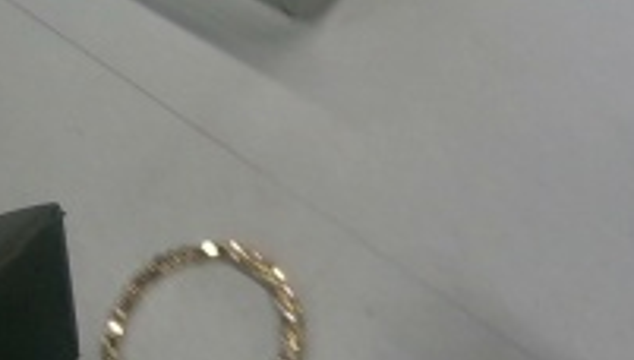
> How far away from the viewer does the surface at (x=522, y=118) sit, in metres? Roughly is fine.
About 0.16 metres.
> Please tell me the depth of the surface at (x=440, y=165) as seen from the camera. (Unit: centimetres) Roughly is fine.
Approximately 16 centimetres.
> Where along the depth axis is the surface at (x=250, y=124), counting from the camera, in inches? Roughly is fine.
7 inches.
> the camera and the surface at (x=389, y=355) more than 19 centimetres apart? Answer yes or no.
no
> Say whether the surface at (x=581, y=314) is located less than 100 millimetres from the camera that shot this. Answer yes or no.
no
